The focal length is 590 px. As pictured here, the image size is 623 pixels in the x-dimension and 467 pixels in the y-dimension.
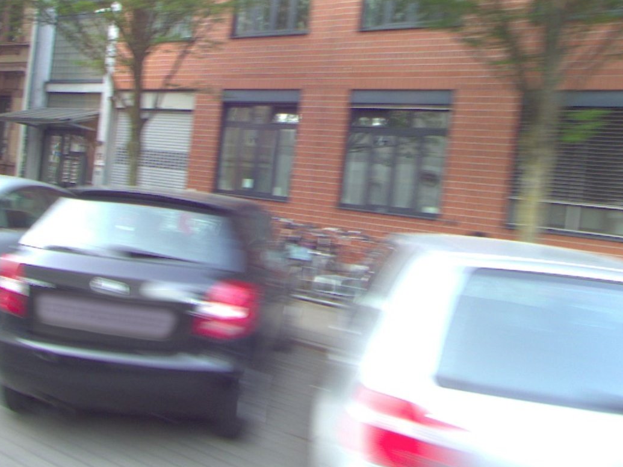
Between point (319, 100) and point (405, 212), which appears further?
point (319, 100)

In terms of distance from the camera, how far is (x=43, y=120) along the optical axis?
16.1 m

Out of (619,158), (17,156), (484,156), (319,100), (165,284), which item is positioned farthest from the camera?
(17,156)

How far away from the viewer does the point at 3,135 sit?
22.9m

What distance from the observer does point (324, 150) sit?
13271mm

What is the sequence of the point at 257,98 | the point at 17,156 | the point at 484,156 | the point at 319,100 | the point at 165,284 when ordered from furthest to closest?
the point at 17,156 → the point at 257,98 → the point at 319,100 → the point at 484,156 → the point at 165,284

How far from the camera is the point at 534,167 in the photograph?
757 centimetres

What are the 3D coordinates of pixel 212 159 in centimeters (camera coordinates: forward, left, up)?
(1495, 248, 180)

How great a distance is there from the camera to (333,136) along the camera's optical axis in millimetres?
13147

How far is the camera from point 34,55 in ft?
61.3

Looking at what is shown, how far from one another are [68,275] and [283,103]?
36.5ft

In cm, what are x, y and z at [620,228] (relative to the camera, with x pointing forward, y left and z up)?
(1030, -538, 7)

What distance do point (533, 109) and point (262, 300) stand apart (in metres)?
5.31

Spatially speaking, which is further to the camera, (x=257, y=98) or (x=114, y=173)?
(x=114, y=173)

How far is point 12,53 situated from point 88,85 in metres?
3.85

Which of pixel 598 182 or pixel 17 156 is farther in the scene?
pixel 17 156

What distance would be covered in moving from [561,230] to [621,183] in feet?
4.06

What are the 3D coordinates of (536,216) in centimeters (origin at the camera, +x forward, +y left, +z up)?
(759, -288, 20)

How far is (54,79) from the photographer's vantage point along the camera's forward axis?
18.9 metres

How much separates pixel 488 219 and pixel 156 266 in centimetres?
904

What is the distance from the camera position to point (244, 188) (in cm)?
1684

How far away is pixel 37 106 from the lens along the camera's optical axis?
18.8 meters

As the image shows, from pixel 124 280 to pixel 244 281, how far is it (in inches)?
27.2
